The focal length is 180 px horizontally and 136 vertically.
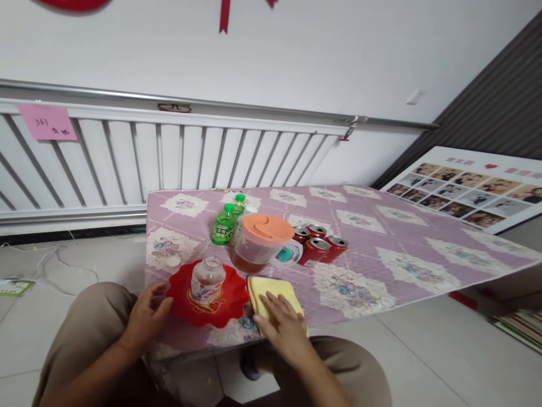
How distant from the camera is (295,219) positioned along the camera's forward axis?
2.935 feet

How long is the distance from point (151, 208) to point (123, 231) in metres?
0.527

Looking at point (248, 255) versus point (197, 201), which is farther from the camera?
point (197, 201)

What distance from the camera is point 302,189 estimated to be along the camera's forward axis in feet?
4.268

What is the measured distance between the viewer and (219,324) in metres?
0.345

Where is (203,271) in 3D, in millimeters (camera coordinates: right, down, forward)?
(-131, 183, 335)

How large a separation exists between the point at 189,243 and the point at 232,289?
224 millimetres

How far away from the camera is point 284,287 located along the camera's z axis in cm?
49.0

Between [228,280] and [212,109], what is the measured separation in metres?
0.835

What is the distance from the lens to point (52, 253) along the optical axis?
66.0 centimetres

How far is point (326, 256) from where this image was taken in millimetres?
641

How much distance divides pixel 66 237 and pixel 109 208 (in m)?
0.581

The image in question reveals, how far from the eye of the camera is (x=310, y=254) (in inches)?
23.69

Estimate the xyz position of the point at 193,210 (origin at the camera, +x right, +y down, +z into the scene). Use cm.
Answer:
(-33.1, 4.2, 73.4)

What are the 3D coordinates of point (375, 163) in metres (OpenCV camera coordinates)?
(0.798, -0.438, 1.878)

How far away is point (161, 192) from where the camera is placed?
0.789m

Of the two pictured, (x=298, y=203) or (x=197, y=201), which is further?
(x=298, y=203)

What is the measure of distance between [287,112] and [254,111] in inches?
6.98

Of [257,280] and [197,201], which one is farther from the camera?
[197,201]

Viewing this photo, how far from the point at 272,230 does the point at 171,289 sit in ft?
1.005

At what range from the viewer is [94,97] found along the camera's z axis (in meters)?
0.436
